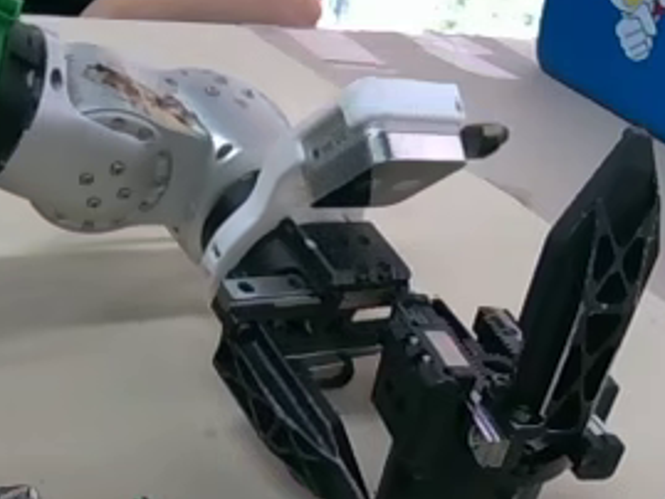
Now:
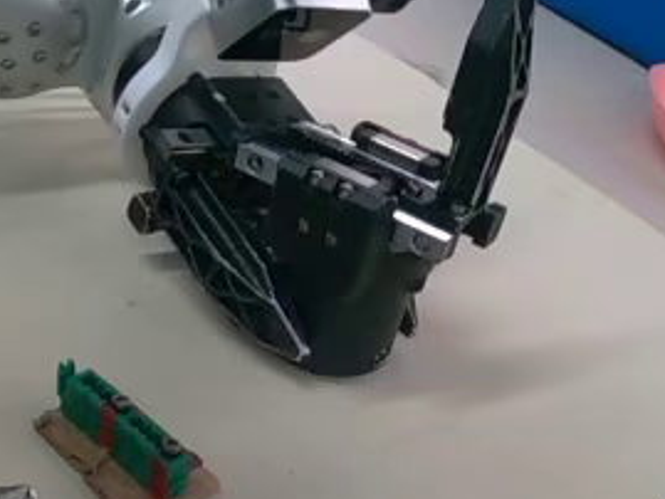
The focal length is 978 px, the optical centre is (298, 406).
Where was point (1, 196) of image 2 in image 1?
[88, 321]
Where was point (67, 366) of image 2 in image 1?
out of view
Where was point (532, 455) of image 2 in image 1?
out of view
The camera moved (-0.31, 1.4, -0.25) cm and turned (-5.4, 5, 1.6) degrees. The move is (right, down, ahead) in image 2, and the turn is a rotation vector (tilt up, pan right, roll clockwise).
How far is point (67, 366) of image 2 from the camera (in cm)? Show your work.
In image 1: out of view, so can't triangulate
Estimated depth ≈ 27.4 cm
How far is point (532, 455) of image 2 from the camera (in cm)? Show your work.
In image 1: out of view, so can't triangulate
Estimated depth ≈ 30.9 cm
